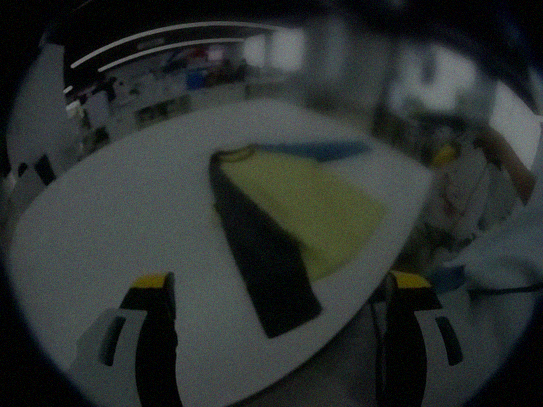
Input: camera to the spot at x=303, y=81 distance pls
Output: 2238 mm, roughly.
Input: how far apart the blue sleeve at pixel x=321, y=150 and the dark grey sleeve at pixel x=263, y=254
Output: Just about 425 mm.
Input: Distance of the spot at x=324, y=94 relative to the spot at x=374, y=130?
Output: Best guess: 2825 mm.
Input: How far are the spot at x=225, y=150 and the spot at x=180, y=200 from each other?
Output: That's roughly 215 mm.
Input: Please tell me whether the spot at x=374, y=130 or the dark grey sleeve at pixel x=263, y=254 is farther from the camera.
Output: the spot at x=374, y=130
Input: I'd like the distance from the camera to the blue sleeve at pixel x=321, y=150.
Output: It's 571 mm away.
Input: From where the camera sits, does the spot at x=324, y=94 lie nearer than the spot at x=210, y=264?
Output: No.
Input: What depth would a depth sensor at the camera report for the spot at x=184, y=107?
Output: Its depth is about 2208 mm.
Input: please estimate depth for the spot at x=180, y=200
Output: 366 mm.
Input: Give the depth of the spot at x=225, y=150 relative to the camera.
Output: Close to 509 mm.
